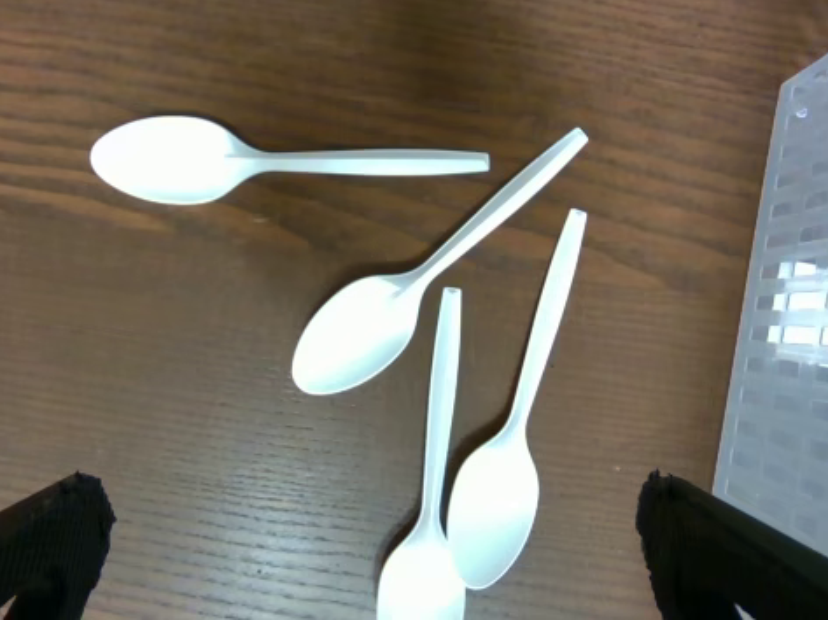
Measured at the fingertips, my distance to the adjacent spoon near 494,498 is seven inches.
